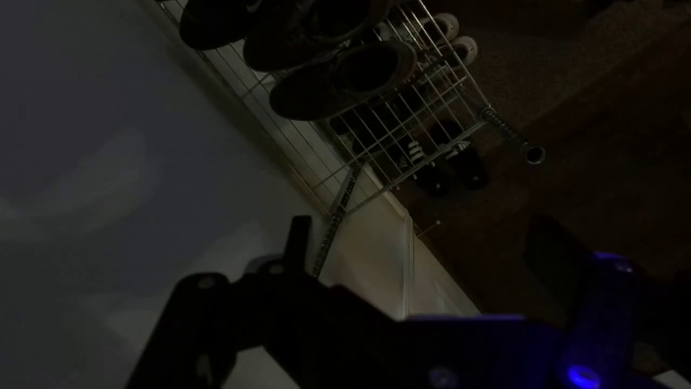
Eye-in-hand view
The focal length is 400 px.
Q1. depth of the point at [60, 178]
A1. 35.7 centimeters

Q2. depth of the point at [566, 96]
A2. 131.4 centimeters

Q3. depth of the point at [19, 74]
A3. 37.6 centimeters

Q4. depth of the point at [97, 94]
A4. 45.3 centimeters

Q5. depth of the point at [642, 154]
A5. 133.1 centimeters

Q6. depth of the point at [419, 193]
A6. 148.2 centimeters

